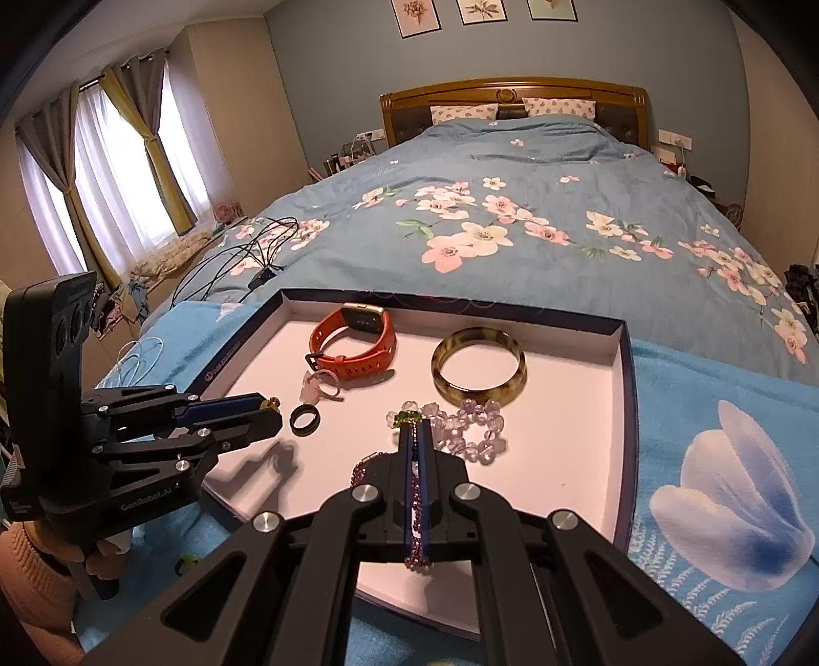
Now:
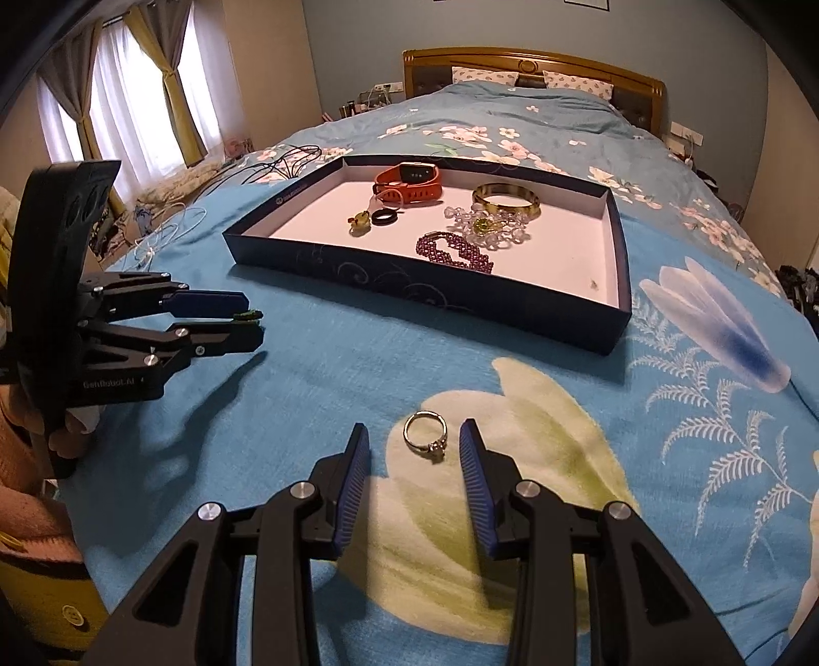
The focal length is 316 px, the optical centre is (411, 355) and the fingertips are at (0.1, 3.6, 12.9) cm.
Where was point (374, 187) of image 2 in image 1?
[308, 357]
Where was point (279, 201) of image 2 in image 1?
[209, 377]
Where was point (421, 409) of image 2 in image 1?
out of view
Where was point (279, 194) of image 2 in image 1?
[209, 365]
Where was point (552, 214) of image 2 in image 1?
[543, 372]
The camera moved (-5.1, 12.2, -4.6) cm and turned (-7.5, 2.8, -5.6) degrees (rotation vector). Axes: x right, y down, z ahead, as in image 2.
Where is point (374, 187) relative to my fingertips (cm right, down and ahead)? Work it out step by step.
In image 1: (308, 357)
Lens distortion: too large to triangulate
Depth: about 26.3 cm
Right of the camera: about -3.4 cm
Down from the camera: about -15.6 cm
Offset = (right, down, depth) - fingertips = (-3.4, -15.6, 26.3) - (0.1, 3.6, 12.9) = (-3.5, -19.2, 13.4) cm
Would closing now pinch that exact spot? no
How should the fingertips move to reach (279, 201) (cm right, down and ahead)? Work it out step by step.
In image 1: (209, 377)
Lens distortion: too large to triangulate
Depth: about 26.3 cm
Right of the camera: about -12.9 cm
Down from the camera: about -15.1 cm
Offset = (right, down, depth) - fingertips = (-12.9, -15.1, 26.3) - (0.1, 3.6, 12.9) = (-13.0, -18.7, 13.4) cm
Would closing now pinch that exact spot? no
